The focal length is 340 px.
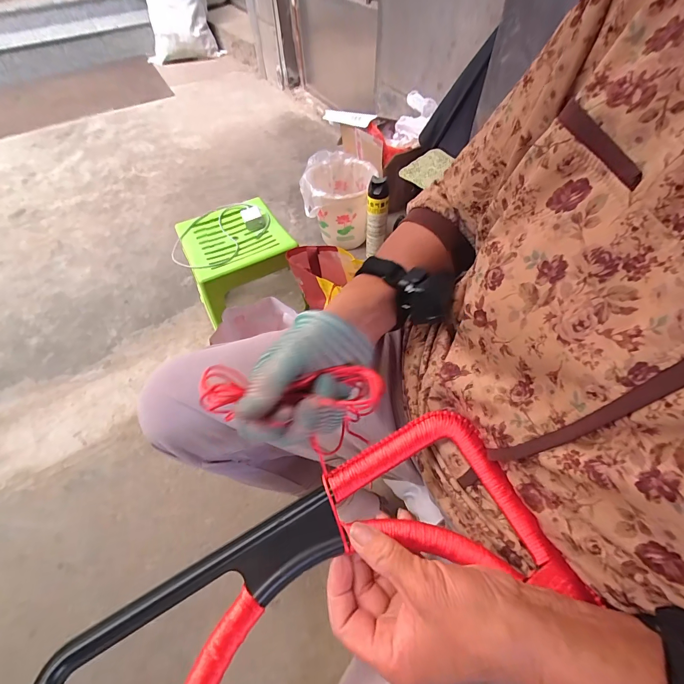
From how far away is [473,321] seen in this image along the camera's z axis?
24.5cm

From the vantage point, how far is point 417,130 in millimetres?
1075

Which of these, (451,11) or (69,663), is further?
(451,11)

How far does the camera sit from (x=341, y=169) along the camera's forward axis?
114.0 cm

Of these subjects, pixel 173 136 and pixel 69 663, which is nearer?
pixel 69 663

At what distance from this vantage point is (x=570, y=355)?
183 millimetres

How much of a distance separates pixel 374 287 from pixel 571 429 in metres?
0.186

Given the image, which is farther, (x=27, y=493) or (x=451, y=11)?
(x=451, y=11)

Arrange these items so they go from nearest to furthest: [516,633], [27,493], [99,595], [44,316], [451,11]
1. [516,633]
2. [99,595]
3. [27,493]
4. [451,11]
5. [44,316]

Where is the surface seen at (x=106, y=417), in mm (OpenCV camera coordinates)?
(-613, 195, 886)

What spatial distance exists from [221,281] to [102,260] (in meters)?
0.754

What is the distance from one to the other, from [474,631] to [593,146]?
27.3 cm

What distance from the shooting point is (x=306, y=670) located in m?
0.598

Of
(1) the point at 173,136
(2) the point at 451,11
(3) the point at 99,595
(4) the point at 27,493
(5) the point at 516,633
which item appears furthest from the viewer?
(1) the point at 173,136

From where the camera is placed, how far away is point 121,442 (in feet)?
2.724

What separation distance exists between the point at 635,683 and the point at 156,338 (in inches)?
44.23

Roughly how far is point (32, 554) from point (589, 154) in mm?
1073

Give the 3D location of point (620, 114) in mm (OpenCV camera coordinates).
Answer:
(140, -114, 171)

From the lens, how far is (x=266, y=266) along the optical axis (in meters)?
0.807

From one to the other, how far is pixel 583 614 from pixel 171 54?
8.789 ft

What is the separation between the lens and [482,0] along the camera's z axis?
0.859 meters

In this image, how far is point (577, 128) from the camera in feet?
0.607

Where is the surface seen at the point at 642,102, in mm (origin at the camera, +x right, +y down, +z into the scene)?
(144, -115, 163)
